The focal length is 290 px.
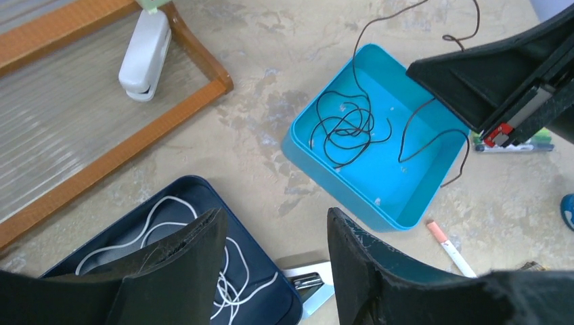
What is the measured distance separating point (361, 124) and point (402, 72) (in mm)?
87

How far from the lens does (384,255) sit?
0.279 feet

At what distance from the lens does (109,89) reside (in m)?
0.351

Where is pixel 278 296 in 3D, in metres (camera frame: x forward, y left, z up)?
(0.325, 0.014, -0.147)

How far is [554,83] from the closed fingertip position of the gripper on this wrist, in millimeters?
196

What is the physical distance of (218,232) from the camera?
128 mm

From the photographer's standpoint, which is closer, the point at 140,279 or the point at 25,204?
the point at 140,279

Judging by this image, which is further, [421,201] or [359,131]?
[359,131]

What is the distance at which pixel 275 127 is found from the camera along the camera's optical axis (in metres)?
0.386

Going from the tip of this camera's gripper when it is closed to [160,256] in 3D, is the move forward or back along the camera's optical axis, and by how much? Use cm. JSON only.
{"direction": "back", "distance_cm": 6.6}

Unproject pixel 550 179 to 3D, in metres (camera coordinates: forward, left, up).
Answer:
(0.461, -0.415, -0.022)

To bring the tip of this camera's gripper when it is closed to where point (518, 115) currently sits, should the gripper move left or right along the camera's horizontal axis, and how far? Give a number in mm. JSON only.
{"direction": "right", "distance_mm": 161}

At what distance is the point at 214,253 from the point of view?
0.121 m

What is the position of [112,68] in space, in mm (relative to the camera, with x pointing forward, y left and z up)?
(358, 222, 120)

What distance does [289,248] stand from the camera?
0.349 metres

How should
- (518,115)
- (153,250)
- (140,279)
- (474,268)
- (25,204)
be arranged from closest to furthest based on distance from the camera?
(140,279), (153,250), (518,115), (25,204), (474,268)

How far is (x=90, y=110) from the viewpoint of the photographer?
340mm

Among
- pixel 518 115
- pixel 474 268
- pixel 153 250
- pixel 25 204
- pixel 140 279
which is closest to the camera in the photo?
pixel 140 279

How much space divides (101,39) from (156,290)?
408 mm

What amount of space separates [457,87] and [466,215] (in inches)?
9.95

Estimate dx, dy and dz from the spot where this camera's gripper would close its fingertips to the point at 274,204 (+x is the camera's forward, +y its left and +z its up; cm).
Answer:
(21.1, 1.3, -2.4)

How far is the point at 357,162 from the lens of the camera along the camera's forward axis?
395mm

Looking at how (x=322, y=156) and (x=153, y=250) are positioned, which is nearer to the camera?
(x=153, y=250)

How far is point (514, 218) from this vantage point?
1.401ft

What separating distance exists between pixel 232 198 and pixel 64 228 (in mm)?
178

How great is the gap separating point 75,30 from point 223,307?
281 mm

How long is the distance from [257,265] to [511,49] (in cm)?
30.2
